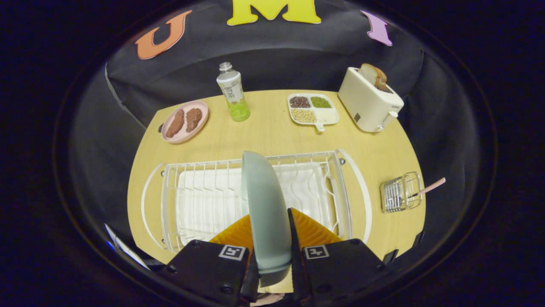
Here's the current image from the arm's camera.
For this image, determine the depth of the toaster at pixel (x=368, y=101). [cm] 29.4
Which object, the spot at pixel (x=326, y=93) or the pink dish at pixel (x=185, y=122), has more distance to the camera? spot at pixel (x=326, y=93)
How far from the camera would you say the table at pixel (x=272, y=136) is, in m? 0.401
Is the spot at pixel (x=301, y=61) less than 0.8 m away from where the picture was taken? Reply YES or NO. YES
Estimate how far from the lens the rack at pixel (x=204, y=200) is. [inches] 11.8
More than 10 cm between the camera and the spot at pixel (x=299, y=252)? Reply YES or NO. NO
